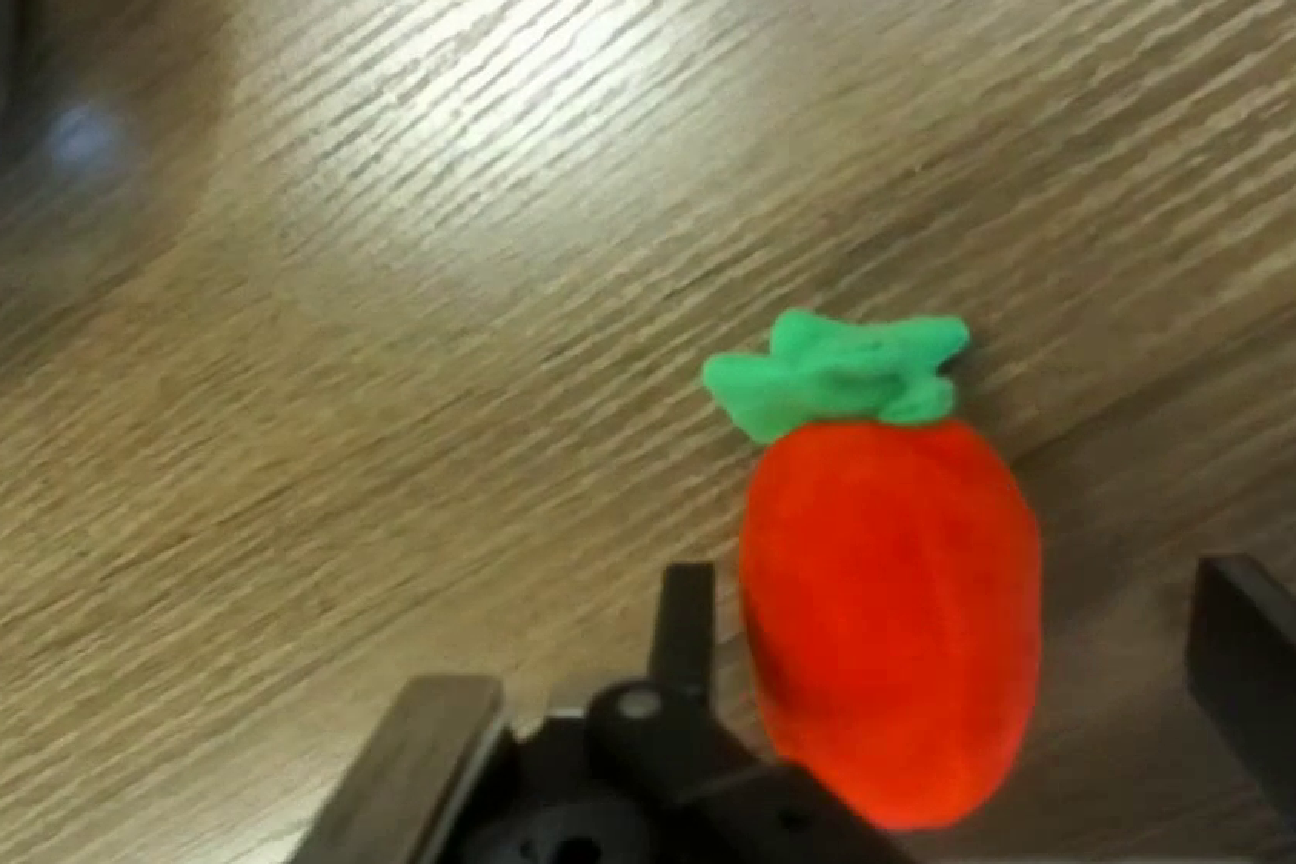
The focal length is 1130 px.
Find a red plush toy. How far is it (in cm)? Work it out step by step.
Pixel: (890, 560)
Edges: (849, 324), (933, 826)
Size in the image = √((933 − 849)² + (826 − 324)²) = 509 px
Physical size ≈ 7.4 cm
Distance from the camera = focal length × physical size / size in the image = 1130 × 7.4 / 509 = 16.4 cm
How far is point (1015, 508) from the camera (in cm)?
16.0
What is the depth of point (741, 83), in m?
0.172
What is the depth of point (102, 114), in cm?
19.0
